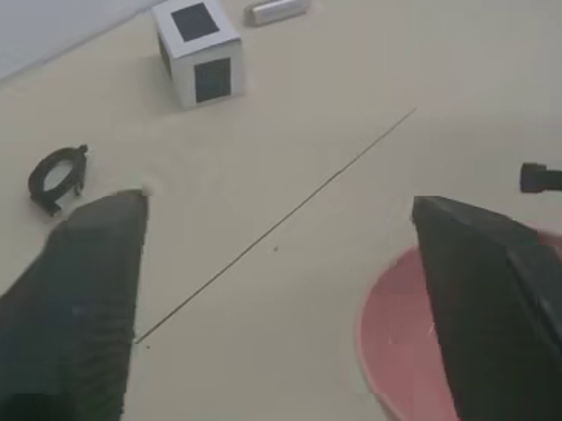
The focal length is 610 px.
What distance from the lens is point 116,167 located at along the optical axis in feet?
1.82

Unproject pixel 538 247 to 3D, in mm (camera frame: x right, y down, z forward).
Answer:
(32, 5, 78)

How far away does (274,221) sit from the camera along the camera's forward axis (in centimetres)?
50.4

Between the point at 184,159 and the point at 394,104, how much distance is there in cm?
21.4

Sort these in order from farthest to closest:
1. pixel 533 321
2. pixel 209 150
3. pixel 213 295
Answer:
pixel 209 150, pixel 213 295, pixel 533 321

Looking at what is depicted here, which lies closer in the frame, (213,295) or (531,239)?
(531,239)

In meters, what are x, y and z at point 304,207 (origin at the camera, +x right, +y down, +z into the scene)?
(0.019, -0.003, 0.514)

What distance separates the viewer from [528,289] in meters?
0.07

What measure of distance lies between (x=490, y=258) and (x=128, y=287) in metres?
0.05

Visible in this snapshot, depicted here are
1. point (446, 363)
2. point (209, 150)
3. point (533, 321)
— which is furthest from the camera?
point (209, 150)

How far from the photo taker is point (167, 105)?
0.62m

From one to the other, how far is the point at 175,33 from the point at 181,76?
2.02 inches

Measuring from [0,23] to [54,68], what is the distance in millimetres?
76

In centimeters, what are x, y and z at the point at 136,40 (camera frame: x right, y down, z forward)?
(-17.5, -20.6, 71.4)

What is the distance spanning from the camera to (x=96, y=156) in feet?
1.86

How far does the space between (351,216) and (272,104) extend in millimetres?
170

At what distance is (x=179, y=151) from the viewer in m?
0.57

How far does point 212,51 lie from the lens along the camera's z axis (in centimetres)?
57.4

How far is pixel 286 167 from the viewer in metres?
0.55

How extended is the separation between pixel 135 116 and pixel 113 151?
56mm

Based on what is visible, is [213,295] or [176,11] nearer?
[213,295]

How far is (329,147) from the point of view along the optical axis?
22.15 inches

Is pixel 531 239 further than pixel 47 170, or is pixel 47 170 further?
pixel 47 170
